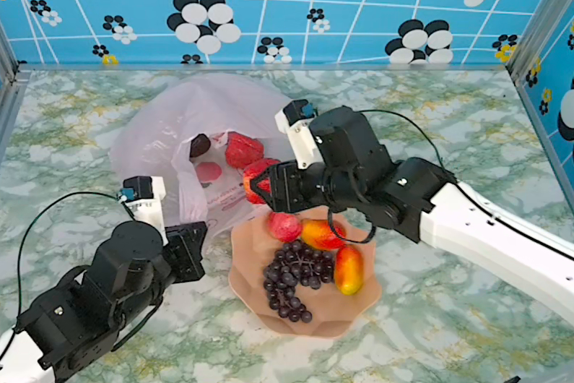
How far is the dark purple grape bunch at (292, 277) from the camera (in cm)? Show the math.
Endpoints: (268, 265), (316, 289)
Real size ≈ 9.3 cm
Apparent size = sqrt((316 - 268)^2 + (289 - 265)^2) = 54 px
Focal length ≈ 530 px
Distance = focal length * real size / apparent size = 530 * 9.3 / 54 = 91.3 cm
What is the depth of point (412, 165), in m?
0.594
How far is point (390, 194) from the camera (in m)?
0.566
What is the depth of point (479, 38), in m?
1.205
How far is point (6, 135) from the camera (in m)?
1.131
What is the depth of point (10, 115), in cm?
117.2
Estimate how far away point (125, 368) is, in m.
0.825
